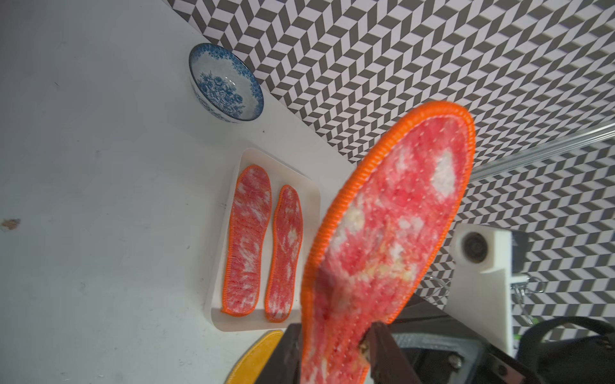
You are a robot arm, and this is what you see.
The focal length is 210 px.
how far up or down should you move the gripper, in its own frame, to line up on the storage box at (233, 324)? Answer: down: 20.8 centimetres
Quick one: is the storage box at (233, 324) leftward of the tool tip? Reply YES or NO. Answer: YES
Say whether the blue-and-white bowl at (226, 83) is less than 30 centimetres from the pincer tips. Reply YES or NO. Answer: NO
